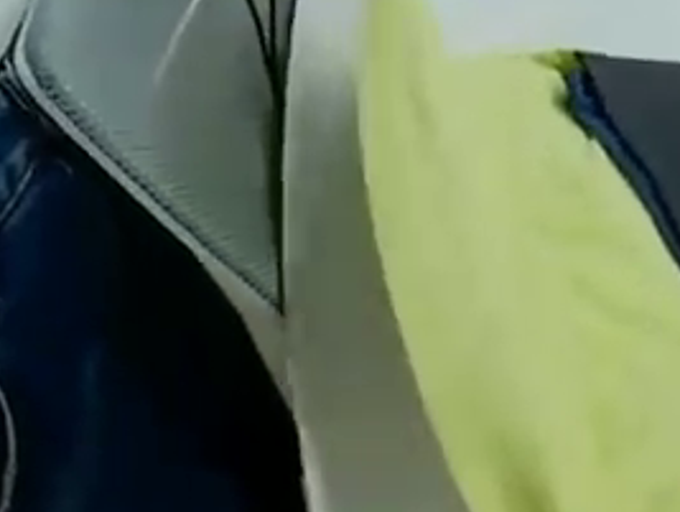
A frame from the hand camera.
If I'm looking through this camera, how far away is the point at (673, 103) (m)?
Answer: 0.316 m.
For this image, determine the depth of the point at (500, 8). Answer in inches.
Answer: Approximately 17.1 in.
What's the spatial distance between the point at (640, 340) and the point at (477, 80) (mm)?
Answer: The distance is about 214 mm.
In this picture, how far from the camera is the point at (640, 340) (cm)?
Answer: 21.1 cm or so.
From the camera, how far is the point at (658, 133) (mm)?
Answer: Maybe 295 mm.
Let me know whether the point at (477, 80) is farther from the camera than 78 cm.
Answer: no
